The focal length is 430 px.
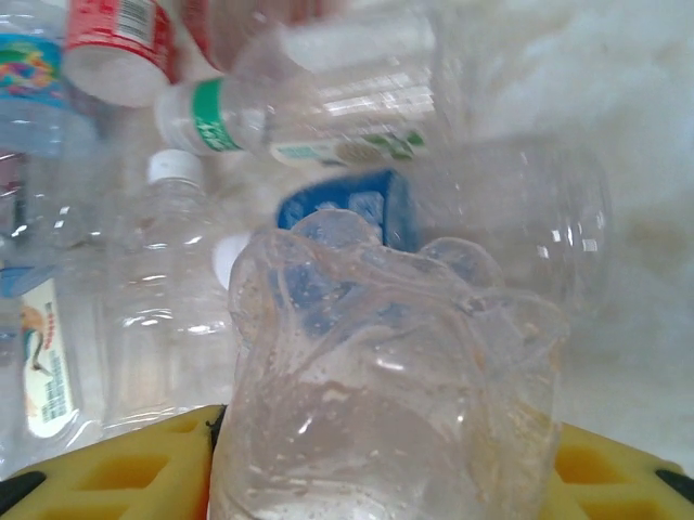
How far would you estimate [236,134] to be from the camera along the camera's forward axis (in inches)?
8.77

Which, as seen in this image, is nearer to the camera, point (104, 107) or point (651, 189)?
point (651, 189)

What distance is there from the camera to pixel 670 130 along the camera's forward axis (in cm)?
17.9

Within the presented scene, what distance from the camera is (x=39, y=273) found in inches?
9.08

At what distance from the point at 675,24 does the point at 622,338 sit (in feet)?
0.460

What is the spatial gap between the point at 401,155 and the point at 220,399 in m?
0.162

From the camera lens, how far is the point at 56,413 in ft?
0.654

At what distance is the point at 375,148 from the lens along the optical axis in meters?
0.190

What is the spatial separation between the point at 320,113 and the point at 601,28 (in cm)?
13.8

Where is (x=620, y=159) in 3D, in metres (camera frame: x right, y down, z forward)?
(0.119, -0.046, 0.184)

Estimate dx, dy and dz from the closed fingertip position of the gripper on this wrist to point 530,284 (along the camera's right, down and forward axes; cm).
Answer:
(8.0, -2.7, 9.4)

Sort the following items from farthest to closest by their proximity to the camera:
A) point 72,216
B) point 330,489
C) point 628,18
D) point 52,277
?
point 72,216, point 52,277, point 628,18, point 330,489

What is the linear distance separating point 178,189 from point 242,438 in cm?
19.7

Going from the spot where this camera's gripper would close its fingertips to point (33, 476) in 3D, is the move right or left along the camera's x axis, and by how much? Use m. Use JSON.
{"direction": "left", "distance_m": 0.047}

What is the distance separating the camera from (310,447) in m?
0.063

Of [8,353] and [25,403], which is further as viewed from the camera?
[8,353]

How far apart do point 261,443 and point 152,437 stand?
24mm

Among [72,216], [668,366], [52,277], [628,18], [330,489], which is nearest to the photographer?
[330,489]

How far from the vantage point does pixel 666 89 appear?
0.182 meters

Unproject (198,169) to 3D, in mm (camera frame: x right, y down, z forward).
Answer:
(-86, -55, 246)

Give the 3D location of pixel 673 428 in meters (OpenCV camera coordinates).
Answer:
(0.123, 0.062, 0.159)

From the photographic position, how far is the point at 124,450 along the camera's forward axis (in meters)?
0.071

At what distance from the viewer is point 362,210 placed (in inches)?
6.11

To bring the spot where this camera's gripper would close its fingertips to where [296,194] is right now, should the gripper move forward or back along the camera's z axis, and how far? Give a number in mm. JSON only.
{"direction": "forward", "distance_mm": 76}

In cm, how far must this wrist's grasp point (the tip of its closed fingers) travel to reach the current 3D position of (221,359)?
16.4

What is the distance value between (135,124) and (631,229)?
31.2cm
